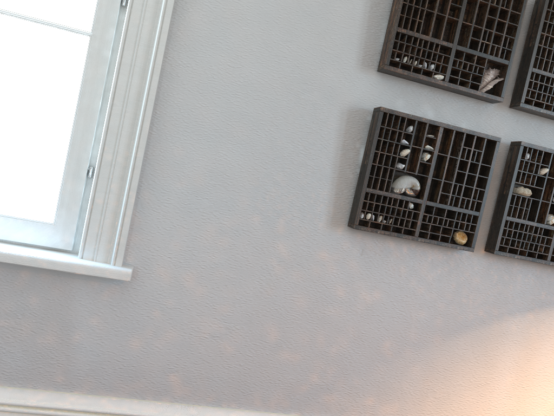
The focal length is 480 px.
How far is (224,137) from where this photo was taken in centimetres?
155

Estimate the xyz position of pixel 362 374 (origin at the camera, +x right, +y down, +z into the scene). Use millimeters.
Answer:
(303, 600, 1705)

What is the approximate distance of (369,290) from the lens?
5.55 ft

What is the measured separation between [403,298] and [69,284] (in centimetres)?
112

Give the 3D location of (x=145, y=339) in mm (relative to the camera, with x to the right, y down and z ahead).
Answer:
(-419, 431, 1533)

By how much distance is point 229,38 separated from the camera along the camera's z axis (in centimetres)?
154

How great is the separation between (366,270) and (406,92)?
0.64 m

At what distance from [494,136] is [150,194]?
1.25 m

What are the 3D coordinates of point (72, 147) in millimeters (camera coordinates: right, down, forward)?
(-636, -179, 1489)

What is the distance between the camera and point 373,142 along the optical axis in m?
1.59

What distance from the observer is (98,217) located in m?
1.47

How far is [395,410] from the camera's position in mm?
1741

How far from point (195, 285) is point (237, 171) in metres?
0.40

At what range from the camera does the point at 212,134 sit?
1.54m

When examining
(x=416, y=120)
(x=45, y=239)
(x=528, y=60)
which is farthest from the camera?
(x=528, y=60)

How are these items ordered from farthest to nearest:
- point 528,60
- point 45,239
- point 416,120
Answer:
point 528,60, point 416,120, point 45,239

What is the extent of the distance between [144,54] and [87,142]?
0.32 metres

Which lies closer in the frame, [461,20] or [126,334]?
[126,334]

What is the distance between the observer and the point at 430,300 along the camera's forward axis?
1748 mm

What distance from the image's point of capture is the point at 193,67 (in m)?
1.52

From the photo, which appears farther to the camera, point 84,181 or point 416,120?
point 416,120

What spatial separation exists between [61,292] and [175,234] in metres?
0.38
